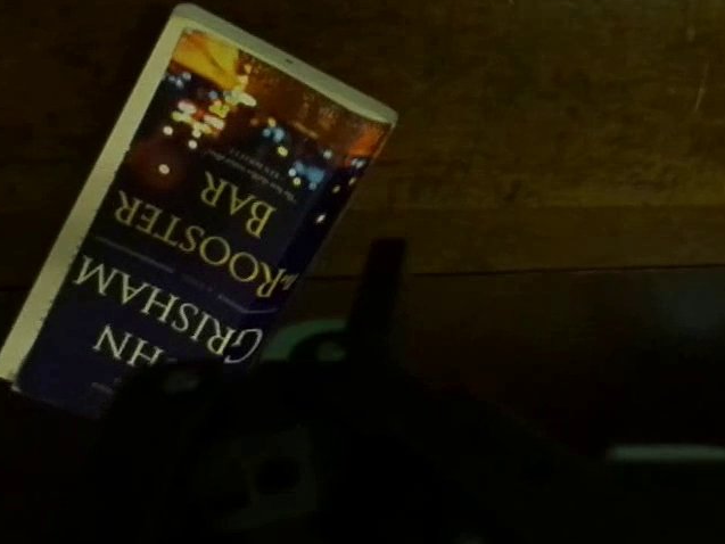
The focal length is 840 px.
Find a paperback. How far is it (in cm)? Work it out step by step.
Position in the image: (194, 212)
Opposite edges: (83, 187), (290, 293)
Apparent span = sqrt((290 - 83)^2 + (293 - 187)^2) = 233 px
Real span: about 10.1 cm
Distance = focal length * real span / apparent span = 840 * 10.1 / 233 = 36.4 cm
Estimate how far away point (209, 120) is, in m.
0.36
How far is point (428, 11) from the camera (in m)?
0.39
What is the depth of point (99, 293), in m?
0.38
